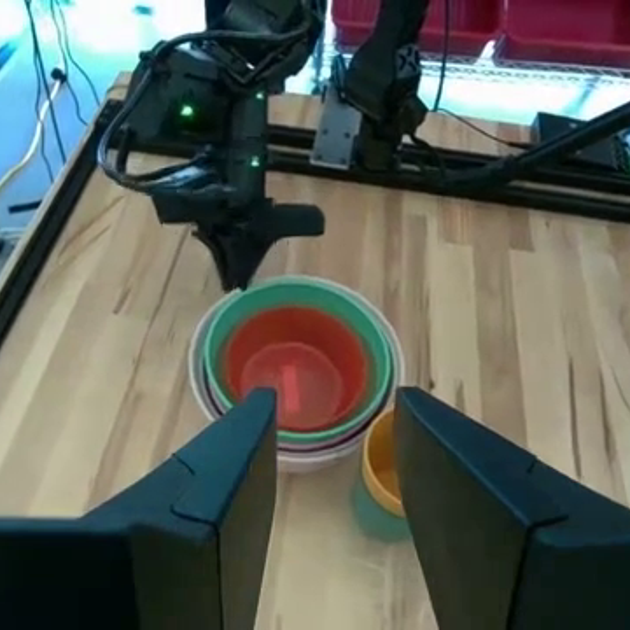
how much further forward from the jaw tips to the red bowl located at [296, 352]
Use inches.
roughly 15.1 inches
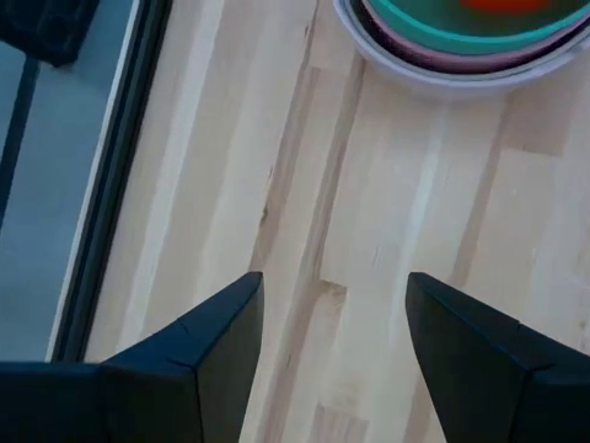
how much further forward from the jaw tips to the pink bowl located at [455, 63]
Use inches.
roughly 5.9 inches
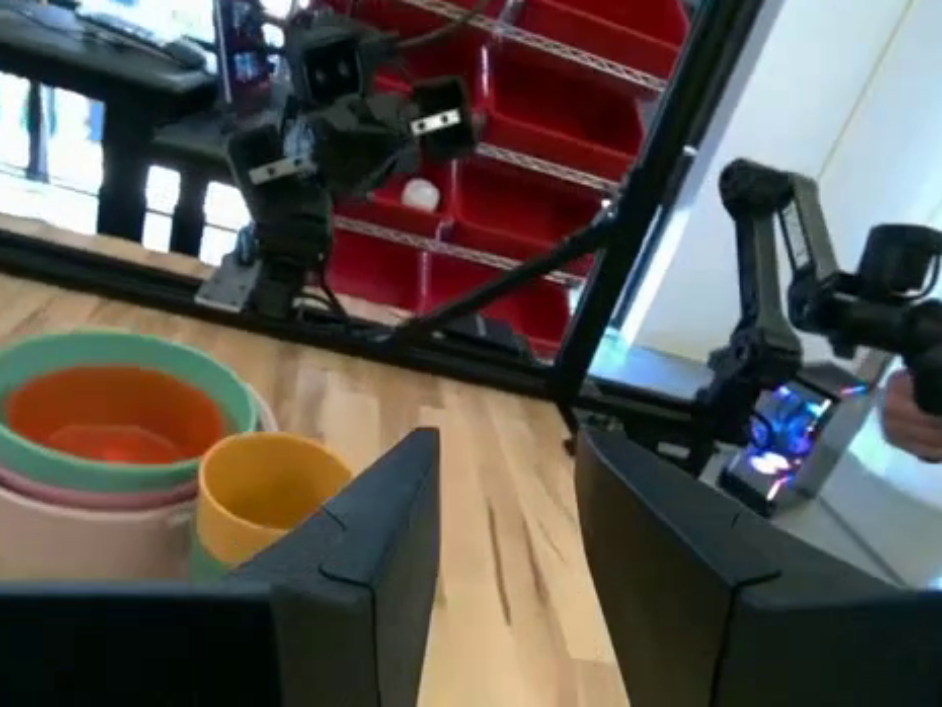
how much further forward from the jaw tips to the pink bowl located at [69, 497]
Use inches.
roughly 7.3 inches
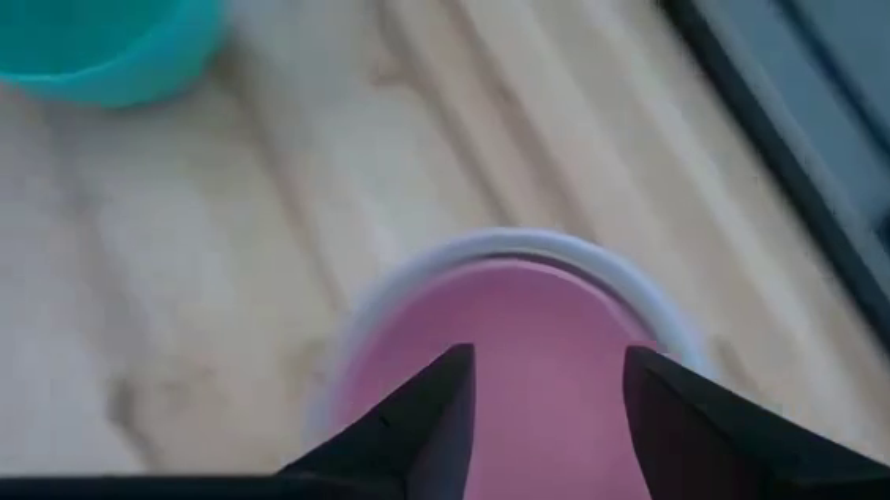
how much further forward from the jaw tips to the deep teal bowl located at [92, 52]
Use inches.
roughly 10.4 inches
